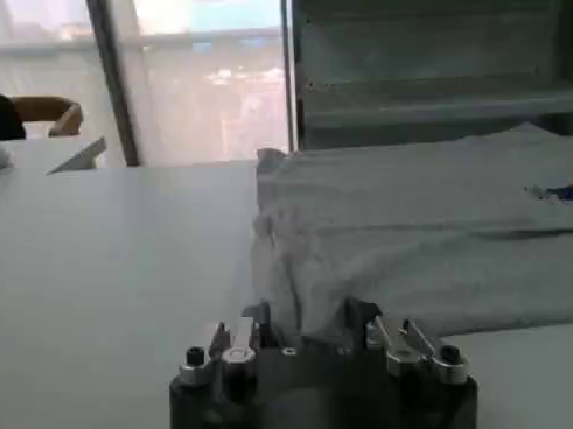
The camera is separated from the spot at pixel <70, 82> by one hundred fifty-six centimetres.
The distance between the camera and the spot at pixel <208, 167> comes out to forty-seven centimetres.
The depth of the spot at pixel <329, 49> is one hundred twenty-eight centimetres.
The distance between the camera and the spot at pixel <512, 244> comes out to twenty-eight centimetres.
The distance from the spot at pixel <70, 82> to the spot at pixel <486, 288> is one hundred seventy-six centimetres.
